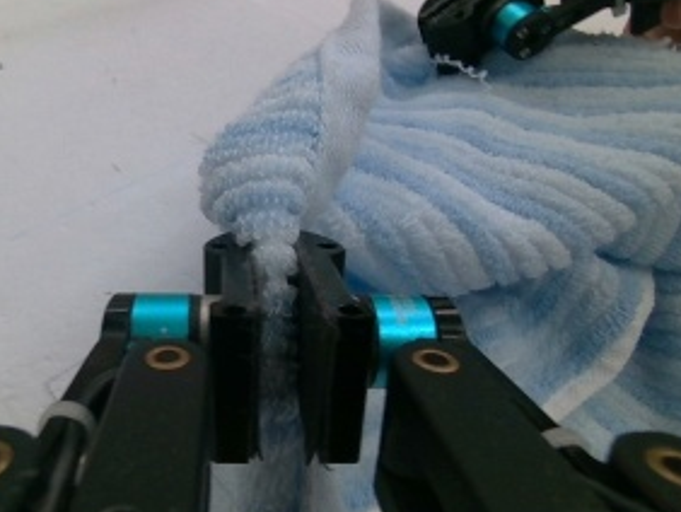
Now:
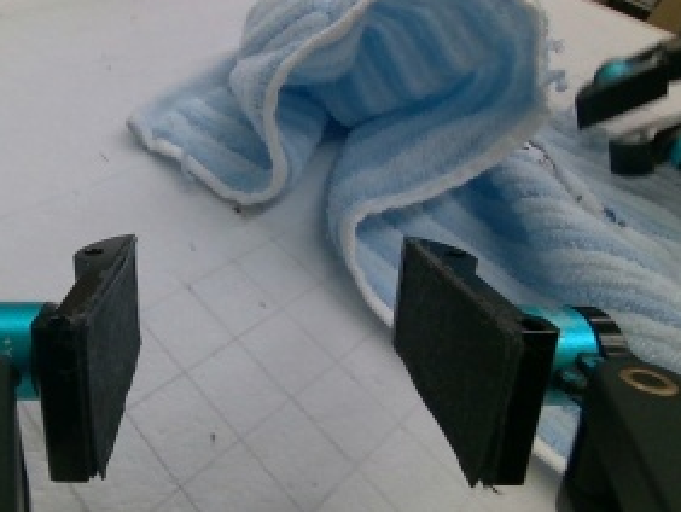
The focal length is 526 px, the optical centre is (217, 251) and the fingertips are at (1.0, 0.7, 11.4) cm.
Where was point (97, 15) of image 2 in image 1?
[99, 29]
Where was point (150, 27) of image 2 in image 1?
[151, 37]
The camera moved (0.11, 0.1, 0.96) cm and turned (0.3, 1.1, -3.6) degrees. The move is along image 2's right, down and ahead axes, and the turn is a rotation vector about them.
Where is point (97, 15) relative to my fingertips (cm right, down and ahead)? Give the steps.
In image 1: (99, 29)
Lens distortion: small
With the camera's turn undone = (99, 29) rotated by (-0.3, -1.1, 3.6) degrees = (103, 24)
Disparity in y = 24 - 15 = 9 px, too small to triangulate
Estimated depth: about 29.4 cm
Right of the camera = (x - centre x) * depth / focal length = (97 - 217) * 29.4 / 526 = -6.7 cm
Down from the camera = (y - centre y) * depth / focal length = (15 - 251) * 29.4 / 526 = -13.2 cm
From the fingertips = (right, down, depth) - fingertips = (-6.7, -13.2, 29.4) - (1.0, 0.7, 11.4) = (-7.7, -13.9, 18.0) cm
If I closed now, would that point be between the fingertips? no
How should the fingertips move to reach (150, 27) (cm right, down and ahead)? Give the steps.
In image 1: (151, 37)
Lens distortion: small
With the camera's turn undone = (151, 37) rotated by (-0.3, -1.1, 3.6) degrees = (154, 36)
Disparity in y = 36 - 27 = 9 px, too small to triangulate
Estimated depth: about 29.6 cm
Right of the camera = (x - centre x) * depth / focal length = (150 - 217) * 29.6 / 526 = -3.8 cm
Down from the camera = (y - centre y) * depth / focal length = (27 - 251) * 29.6 / 526 = -12.6 cm
From the fingertips = (right, down, depth) - fingertips = (-3.8, -12.6, 29.6) - (1.0, 0.7, 11.4) = (-4.8, -13.3, 18.2) cm
If I closed now, would that point be between the fingertips? no
